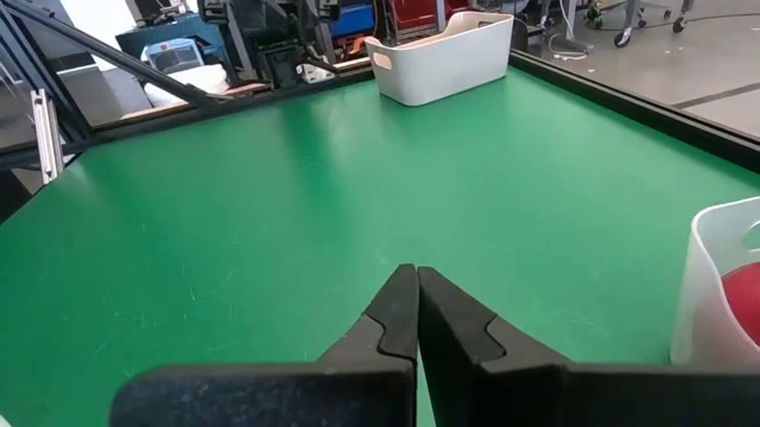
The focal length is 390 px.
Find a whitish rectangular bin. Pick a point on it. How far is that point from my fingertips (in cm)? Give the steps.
Where the fingertips would meet: at (418, 281), depth: about 10.9 cm
Whitish rectangular bin: at (434, 67), depth: about 51.3 cm
Ahead = object depth - fingertip depth = 51.3 - 10.9 = 40.4 cm
Right of the fingertips: about 6.0 cm
Down from the fingertips: about -21.8 cm
Straight-line distance = sqrt(ahead^2 + right^2 + down^2) = sqrt(40.4^2 + 6.0^2 + (-21.8)^2) = 46.3 cm
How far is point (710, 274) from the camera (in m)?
0.142
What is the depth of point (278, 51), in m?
0.642
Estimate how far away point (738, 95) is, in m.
1.959
